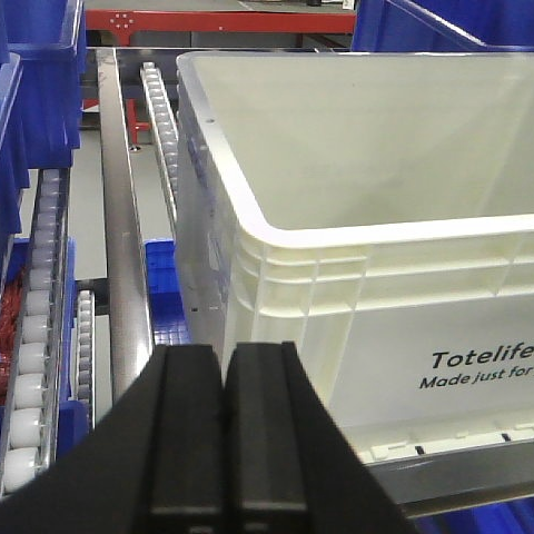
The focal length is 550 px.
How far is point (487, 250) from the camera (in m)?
0.300
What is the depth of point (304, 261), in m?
0.274
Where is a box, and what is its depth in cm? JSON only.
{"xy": [382, 323], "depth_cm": 32.1}
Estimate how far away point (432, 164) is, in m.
0.591
